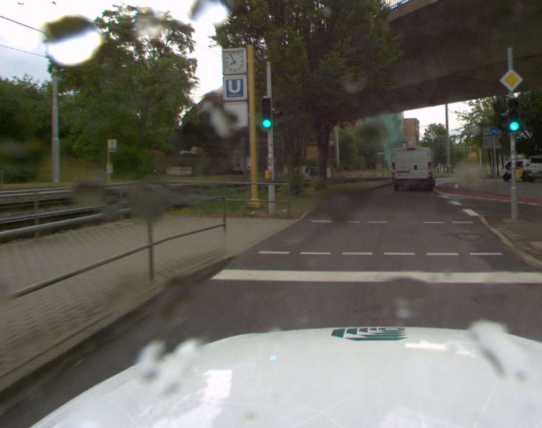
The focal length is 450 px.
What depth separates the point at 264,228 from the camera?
10.4 m

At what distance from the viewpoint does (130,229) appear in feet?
34.4

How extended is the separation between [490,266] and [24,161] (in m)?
48.9

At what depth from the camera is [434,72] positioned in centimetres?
2486

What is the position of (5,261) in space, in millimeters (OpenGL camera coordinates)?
(-3495, -584, -7189)

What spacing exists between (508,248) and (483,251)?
1.31 ft

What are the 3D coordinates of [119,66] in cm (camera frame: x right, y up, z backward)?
(-1407, 1419, -4584)

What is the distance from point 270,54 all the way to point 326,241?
705cm

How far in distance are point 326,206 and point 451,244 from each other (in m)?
7.12

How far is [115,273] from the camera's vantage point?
6.27m

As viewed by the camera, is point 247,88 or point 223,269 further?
point 247,88

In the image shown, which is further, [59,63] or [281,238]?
[59,63]

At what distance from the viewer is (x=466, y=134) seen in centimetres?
4352

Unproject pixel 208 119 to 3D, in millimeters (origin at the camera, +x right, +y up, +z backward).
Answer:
(-8890, 14330, -70635)

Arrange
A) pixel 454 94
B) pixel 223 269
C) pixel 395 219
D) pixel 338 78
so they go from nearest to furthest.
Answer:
pixel 223 269 < pixel 395 219 < pixel 338 78 < pixel 454 94

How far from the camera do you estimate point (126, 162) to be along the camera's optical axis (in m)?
46.5

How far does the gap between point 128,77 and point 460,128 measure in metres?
32.5

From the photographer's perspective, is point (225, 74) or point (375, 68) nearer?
point (225, 74)

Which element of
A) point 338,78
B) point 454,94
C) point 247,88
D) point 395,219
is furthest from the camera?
point 454,94

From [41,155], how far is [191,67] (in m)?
23.8

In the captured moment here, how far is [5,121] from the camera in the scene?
4280 cm

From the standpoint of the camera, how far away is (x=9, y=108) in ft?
137

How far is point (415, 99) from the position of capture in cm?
3214
